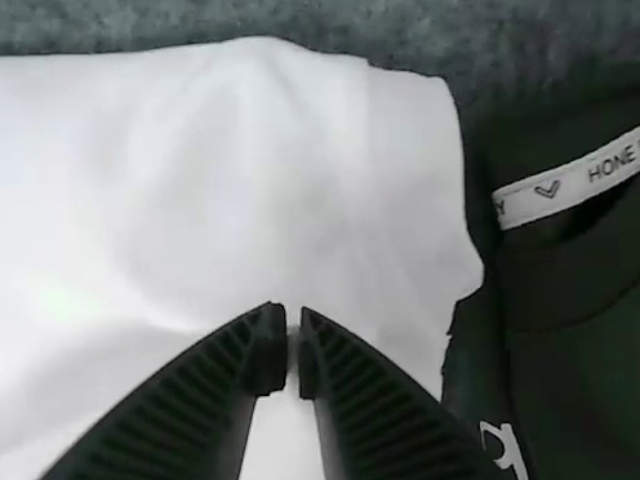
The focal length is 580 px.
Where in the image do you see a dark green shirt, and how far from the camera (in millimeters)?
(600, 330), 141 millimeters

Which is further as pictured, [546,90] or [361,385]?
[546,90]

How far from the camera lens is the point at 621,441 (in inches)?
5.60

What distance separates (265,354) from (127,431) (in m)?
0.031

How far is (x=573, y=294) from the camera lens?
5.57 inches

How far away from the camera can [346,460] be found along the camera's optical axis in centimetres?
8.8

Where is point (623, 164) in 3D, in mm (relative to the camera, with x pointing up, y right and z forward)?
(18, 71, 139)

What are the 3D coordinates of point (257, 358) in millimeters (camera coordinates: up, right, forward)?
(-22, -12, 112)

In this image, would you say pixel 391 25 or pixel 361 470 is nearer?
pixel 361 470

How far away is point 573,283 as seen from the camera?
5.56 inches

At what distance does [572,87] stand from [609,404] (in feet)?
0.258

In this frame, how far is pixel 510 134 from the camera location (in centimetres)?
14.6

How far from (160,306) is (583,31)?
126 millimetres

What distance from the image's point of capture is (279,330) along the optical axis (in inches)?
4.62

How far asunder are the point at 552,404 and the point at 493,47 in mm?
90

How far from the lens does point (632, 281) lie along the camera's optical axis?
141mm

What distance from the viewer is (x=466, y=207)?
15.5 cm

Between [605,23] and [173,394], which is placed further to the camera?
[605,23]
